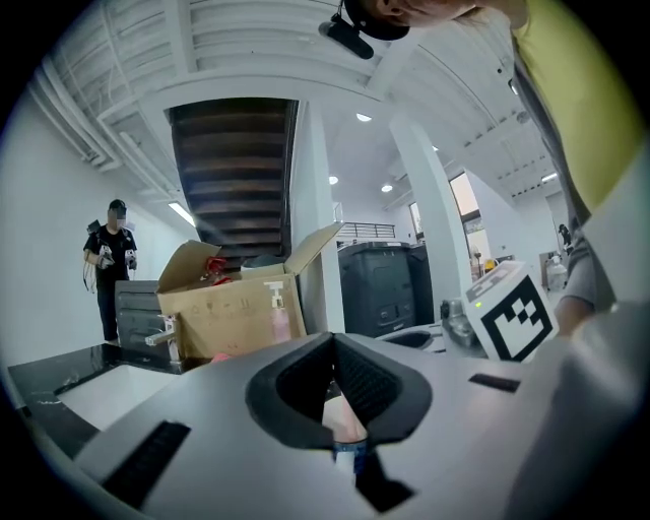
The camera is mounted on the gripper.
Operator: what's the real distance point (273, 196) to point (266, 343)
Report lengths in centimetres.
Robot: 185.7 cm
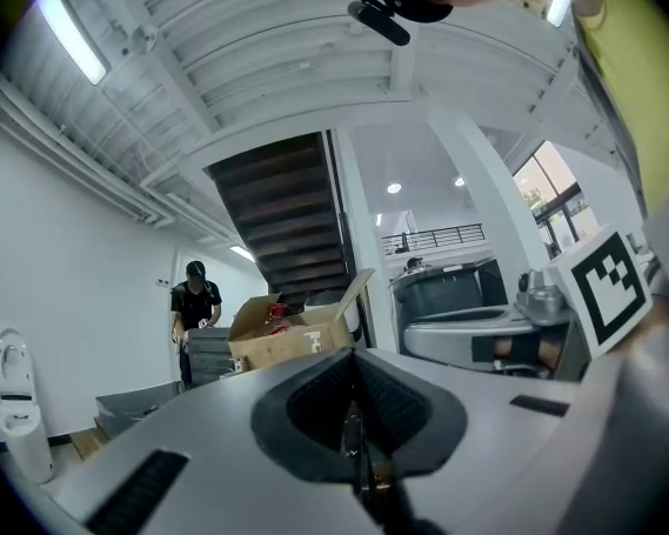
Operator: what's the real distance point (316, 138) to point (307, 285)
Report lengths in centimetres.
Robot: 206.6 cm
